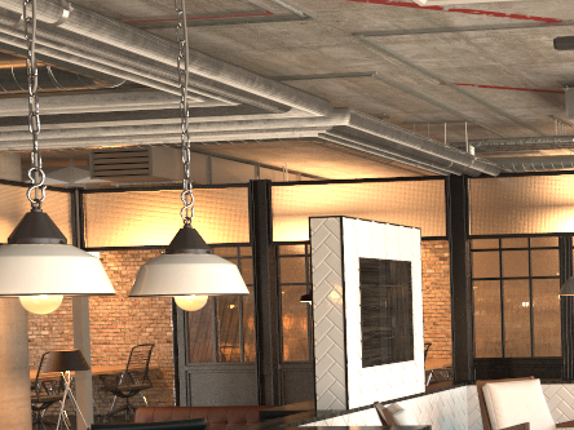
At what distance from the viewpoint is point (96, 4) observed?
6466 mm

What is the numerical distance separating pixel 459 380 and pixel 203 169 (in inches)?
141

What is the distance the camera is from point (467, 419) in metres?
9.39

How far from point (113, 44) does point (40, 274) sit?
8.29 ft

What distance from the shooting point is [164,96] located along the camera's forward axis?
7.05 meters

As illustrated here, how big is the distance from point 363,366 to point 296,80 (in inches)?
81.3

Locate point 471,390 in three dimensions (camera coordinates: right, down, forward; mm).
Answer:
(1481, 1496, 9408)

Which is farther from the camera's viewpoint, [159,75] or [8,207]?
[8,207]

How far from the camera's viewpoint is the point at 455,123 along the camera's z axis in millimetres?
9756

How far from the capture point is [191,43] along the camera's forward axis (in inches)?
284

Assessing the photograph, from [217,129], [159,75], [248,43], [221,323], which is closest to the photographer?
[159,75]

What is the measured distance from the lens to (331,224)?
7.57 metres

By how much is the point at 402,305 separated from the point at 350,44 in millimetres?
2188

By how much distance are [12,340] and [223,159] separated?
2.57 m

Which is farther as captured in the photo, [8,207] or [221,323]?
[221,323]

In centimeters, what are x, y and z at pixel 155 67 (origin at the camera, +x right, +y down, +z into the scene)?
(-59, -71, 606)

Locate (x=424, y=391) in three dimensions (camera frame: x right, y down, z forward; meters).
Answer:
(0.99, 1.36, 8.59)

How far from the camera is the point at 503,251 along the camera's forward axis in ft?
36.8

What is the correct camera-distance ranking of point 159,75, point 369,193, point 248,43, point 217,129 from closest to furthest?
point 159,75 < point 248,43 < point 217,129 < point 369,193

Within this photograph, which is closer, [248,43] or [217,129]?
[248,43]

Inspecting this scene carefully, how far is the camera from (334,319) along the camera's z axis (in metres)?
7.52

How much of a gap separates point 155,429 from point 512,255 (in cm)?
465

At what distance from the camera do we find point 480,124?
384 inches
